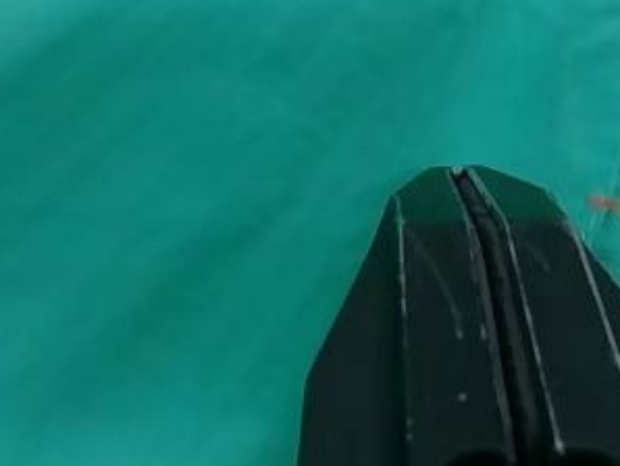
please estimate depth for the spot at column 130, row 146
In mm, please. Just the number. 92
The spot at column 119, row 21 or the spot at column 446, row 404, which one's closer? spot at column 446, row 404
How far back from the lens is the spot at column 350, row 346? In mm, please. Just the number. 68
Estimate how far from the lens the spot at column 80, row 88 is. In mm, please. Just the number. 91
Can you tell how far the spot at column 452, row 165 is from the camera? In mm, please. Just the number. 98
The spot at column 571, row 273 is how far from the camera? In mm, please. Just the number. 69
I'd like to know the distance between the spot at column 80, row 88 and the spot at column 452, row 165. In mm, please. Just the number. 44
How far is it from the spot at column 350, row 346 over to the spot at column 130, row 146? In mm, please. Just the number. 38
